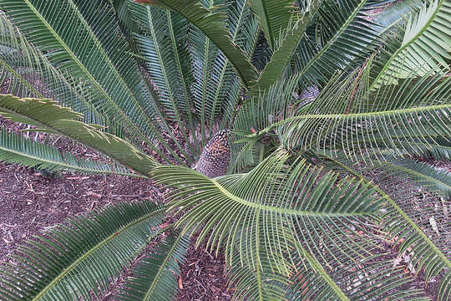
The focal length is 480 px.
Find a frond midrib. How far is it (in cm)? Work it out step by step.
Position in the image: (283, 211)
Edges: (215, 186), (367, 214)
Size in the image = sqrt((367 - 215)^2 + (214 - 186)^2) = 155 px
True size: about 46.0 cm
Distance from the camera = focal length * true size / size in the image = 480 * 46.0 / 155 = 142.5 cm
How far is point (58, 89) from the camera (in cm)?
197.9
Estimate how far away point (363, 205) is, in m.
1.330
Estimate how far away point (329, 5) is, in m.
1.905
